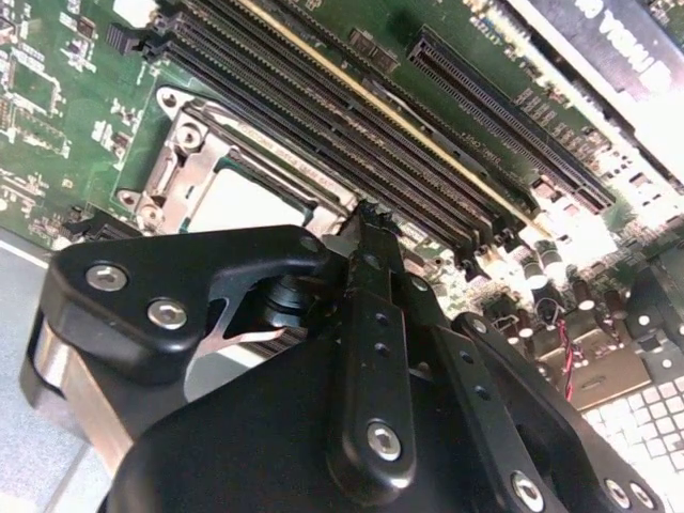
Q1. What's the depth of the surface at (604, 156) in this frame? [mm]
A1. Depth: 147 mm.

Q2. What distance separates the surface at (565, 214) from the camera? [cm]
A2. Looks like 16.3 cm.

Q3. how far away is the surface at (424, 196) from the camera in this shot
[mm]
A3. I'd say 162 mm.

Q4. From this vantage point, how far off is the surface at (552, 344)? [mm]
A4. Roughly 196 mm.

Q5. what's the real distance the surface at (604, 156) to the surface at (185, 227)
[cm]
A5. That's roughly 16.5 cm.

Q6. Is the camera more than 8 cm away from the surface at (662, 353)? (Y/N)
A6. Y

